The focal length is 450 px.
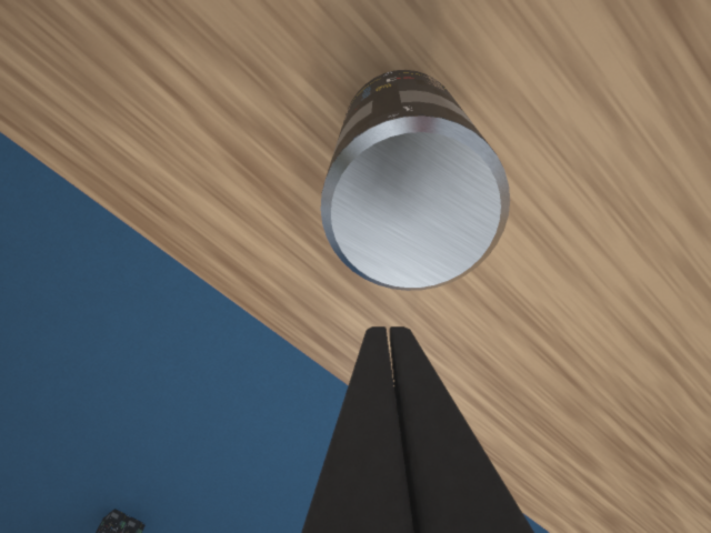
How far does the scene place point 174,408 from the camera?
4.859ft

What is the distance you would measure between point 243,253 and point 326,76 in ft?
0.421

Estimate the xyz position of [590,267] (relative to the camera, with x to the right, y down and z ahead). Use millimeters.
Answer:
(156, 0, 299)

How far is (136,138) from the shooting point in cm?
27.0

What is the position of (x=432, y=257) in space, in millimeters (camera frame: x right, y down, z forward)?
(28, -3, 162)

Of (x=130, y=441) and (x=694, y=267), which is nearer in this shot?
(x=694, y=267)

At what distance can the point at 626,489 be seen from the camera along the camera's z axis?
41.4cm

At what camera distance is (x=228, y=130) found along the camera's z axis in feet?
0.868

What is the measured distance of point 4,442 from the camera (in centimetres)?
161.8

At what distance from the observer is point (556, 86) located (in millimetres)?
244

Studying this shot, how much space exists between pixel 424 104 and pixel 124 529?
216.6 cm

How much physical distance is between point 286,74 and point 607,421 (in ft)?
1.185

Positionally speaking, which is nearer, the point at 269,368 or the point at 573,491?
the point at 573,491

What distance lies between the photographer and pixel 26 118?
267 millimetres

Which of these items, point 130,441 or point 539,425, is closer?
point 539,425

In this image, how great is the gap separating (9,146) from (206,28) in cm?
110.7

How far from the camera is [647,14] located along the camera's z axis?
0.225 metres

